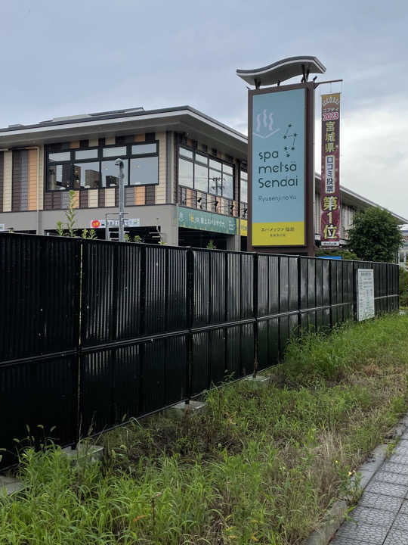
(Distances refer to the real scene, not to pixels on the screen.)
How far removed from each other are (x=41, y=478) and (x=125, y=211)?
21.1 m

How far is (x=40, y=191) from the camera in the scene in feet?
88.8

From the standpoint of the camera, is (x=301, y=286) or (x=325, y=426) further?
(x=301, y=286)

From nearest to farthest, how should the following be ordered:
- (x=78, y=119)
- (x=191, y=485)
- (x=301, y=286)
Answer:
1. (x=191, y=485)
2. (x=301, y=286)
3. (x=78, y=119)

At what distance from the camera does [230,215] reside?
95.1 ft

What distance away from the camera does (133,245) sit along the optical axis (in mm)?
5843

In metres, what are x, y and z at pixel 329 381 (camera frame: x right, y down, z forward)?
(1.75, 1.51, 8.15)

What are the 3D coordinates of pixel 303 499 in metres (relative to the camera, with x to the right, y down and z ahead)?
(0.68, 1.55, 4.01)

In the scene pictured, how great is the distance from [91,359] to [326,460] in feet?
7.16

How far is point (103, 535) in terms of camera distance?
10.8 feet

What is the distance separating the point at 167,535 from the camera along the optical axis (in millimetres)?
3448

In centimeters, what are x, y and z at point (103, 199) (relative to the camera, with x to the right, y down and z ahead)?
(-454, -332, 2591)

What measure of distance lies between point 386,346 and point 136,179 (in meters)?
16.8

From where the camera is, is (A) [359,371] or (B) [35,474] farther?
(A) [359,371]

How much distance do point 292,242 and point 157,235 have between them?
10402 mm

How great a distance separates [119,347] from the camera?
18.3ft

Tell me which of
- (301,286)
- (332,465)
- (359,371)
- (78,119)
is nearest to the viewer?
(332,465)

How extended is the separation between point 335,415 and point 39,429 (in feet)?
10.4

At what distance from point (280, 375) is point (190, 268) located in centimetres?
267

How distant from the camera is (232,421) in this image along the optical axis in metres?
5.89

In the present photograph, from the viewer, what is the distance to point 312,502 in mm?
4055

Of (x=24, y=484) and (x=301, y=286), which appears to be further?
(x=301, y=286)

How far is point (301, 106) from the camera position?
15.2 m
